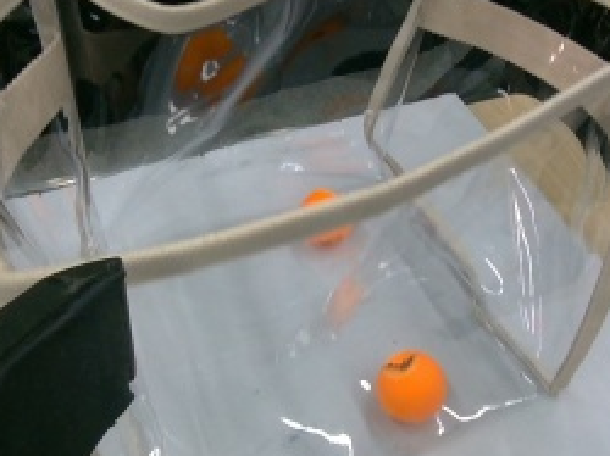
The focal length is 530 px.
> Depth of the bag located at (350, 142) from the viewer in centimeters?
About 45.5 cm.
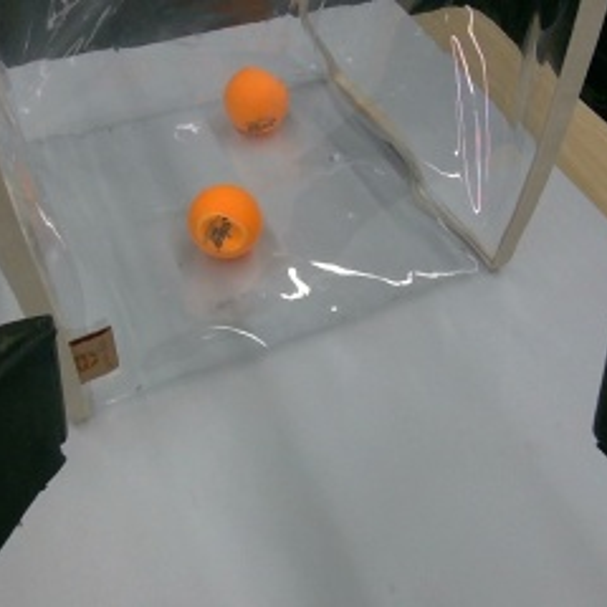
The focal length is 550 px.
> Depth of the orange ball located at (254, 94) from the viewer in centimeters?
About 34.7 cm.
